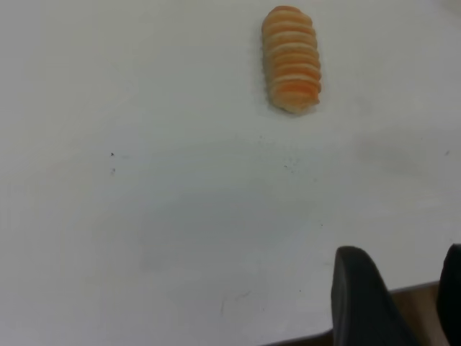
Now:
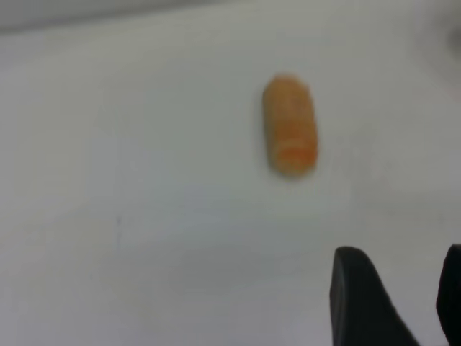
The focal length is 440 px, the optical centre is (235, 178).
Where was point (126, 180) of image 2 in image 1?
[119, 118]
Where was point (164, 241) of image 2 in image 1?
[160, 180]
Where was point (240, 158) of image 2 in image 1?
[239, 96]
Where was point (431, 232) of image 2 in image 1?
[433, 170]
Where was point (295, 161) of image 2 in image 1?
[296, 97]
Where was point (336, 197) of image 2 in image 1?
[337, 135]
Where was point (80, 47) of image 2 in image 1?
out of view
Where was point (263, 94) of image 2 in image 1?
[262, 26]
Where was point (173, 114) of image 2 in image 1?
[167, 48]
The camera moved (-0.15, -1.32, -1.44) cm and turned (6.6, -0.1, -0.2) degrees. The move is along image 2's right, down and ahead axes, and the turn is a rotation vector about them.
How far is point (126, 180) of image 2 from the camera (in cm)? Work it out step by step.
Same point in image 1: (119, 118)
Lens distortion: small
Without the rotation = (119, 118) rotated by (-6.6, 0.1, 0.2) degrees = (121, 169)
Parallax in y = 169 - 180 = -11 px
Pixels from centre = 169 - 178 = -9 px
Depth = (focal length * move down - pixels from centre * move ahead) / parallax = (440 * (-1.32) - (-9) * (-1.44)) / (-11) = (-580.8 - 12.96) / (-11) = -593.76 / (-11) = 54.0 cm
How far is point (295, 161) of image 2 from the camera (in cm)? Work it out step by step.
Same point in image 1: (296, 97)
Lens distortion: small
Without the rotation = (296, 97) rotated by (-6.6, 0.1, 0.2) degrees = (296, 149)
Parallax in y = 149 - 161 = -12 px
Pixels from centre = 149 - 178 = -29 px
Depth = (focal length * move down - pixels from centre * move ahead) / parallax = (440 * (-1.32) - (-29) * (-1.44)) / (-12) = (-580.8 - 41.76) / (-12) = -622.56 / (-12) = 51.9 cm
